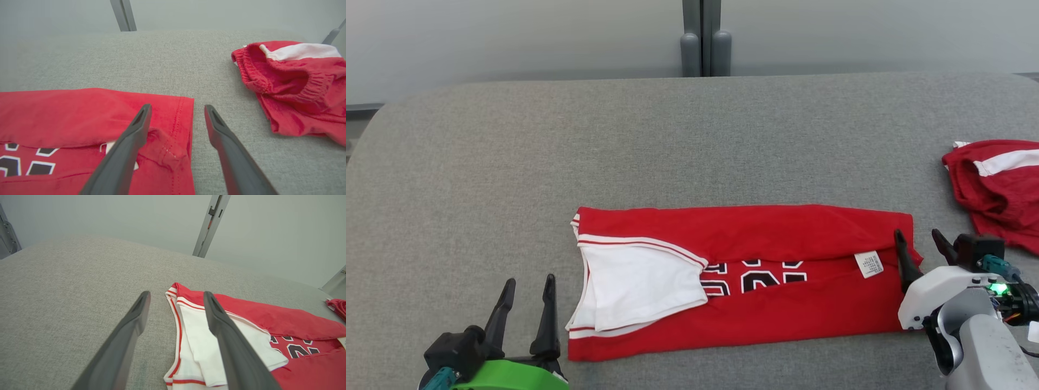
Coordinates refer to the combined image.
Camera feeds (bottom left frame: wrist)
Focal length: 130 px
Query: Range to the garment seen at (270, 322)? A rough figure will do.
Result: 24cm
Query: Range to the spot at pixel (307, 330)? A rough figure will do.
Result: 25cm
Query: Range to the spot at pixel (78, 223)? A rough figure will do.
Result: 63cm
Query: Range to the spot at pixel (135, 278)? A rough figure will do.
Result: 27cm
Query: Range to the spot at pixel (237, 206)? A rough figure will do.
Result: 61cm
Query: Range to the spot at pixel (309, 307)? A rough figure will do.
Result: 35cm
